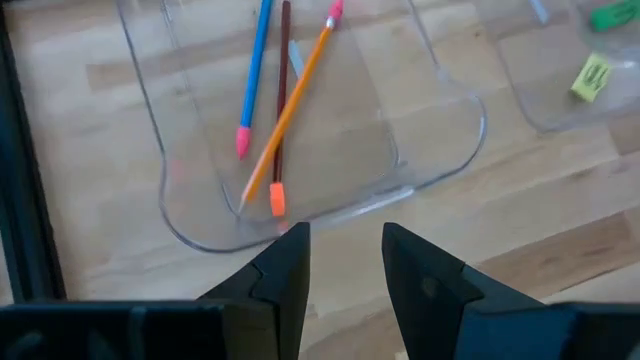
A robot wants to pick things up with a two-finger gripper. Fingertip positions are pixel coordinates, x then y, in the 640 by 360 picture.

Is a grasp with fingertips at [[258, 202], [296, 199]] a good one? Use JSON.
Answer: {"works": true}

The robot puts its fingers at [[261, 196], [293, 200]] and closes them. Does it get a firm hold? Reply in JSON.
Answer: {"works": true}

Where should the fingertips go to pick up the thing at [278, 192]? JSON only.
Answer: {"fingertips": [[258, 199], [296, 195]]}

